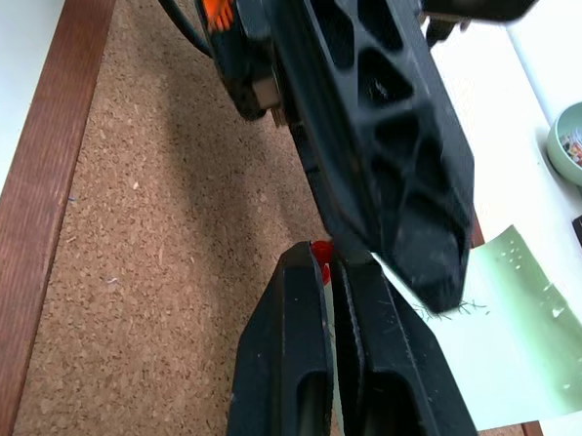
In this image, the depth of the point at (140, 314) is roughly 0.128 m.
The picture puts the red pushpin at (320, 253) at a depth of 0.080 m.
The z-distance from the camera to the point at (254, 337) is 0.065 m.
